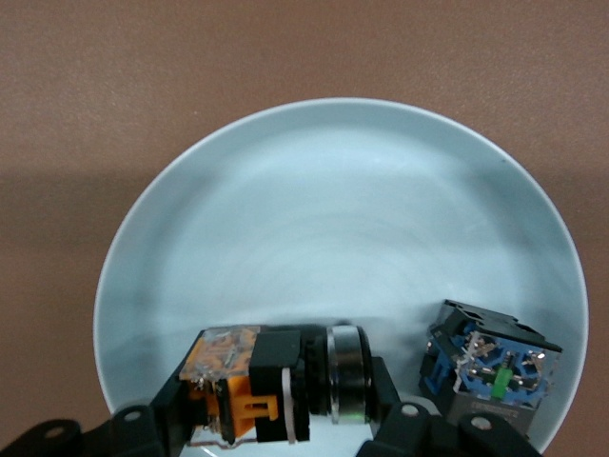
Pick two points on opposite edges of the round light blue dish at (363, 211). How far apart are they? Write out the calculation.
Actual size: about 17.0 cm
Edges: (112, 242), (584, 286)
Size in pixels = sqrt((584 - 112)^2 + (286 - 242)^2) = 474 px
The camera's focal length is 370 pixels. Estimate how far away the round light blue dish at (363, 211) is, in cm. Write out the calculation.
Depth = focal length * actual size / size in pixels = 370 * 17.0 / 474 = 13.3 cm
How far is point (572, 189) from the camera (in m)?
0.14
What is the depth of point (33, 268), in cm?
15.1
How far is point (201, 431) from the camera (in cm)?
12.8
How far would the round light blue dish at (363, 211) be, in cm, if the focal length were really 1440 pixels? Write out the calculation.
Depth = focal length * actual size / size in pixels = 1440 * 17.0 / 474 = 51.6 cm
